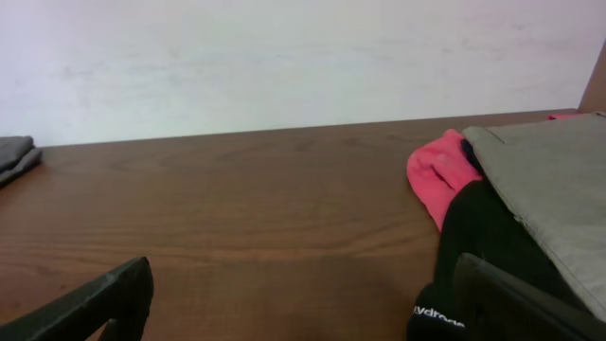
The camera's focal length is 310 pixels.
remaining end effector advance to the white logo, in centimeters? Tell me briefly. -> Looks like 11.0 cm.
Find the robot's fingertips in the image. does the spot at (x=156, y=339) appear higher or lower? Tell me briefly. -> In the image, the spot at (x=156, y=339) appears lower than the robot's fingertips.
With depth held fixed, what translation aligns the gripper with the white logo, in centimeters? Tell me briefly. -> About 10.4 cm right and 14.1 cm down.
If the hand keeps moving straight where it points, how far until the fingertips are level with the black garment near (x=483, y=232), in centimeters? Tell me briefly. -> 18.6 cm from the fingertips.
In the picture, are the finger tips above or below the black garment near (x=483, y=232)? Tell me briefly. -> The finger tips appear below the black garment near (x=483, y=232) in the picture.
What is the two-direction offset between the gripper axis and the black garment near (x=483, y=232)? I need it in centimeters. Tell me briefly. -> You'd move 18.5 cm right and 11.6 cm down.
